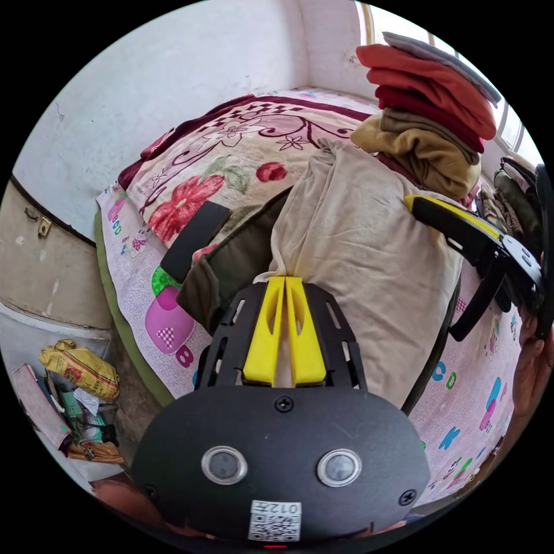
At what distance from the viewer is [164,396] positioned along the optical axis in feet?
0.58

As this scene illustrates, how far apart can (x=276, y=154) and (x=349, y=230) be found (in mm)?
307

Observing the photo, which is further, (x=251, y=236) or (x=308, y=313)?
(x=251, y=236)

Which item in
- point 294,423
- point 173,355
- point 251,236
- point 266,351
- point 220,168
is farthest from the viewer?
point 220,168

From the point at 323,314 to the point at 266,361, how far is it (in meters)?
0.04

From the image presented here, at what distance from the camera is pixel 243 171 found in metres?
0.28

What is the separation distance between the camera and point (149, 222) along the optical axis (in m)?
0.26

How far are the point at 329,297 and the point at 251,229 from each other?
0.09 m

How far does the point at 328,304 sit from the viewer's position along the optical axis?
9.5 cm

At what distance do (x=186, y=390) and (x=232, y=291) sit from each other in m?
0.19

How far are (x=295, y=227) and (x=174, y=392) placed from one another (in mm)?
283

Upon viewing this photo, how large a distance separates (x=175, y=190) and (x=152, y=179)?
0.18 metres

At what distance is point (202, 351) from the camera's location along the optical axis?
20.4 cm

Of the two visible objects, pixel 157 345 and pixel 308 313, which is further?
pixel 157 345

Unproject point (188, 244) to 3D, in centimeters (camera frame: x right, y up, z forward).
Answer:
(-14.5, 5.6, 22.9)

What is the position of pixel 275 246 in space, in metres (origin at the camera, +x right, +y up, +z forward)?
(-0.003, 0.028, 0.133)

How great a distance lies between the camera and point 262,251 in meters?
0.14

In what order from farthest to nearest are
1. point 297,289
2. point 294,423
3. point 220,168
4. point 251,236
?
point 220,168 → point 251,236 → point 297,289 → point 294,423

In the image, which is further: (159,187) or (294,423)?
(159,187)

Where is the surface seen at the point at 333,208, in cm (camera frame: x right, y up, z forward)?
(4.1, 5.5, 11.3)

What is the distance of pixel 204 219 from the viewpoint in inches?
9.42

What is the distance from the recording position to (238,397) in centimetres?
4.8

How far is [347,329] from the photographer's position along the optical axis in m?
0.08
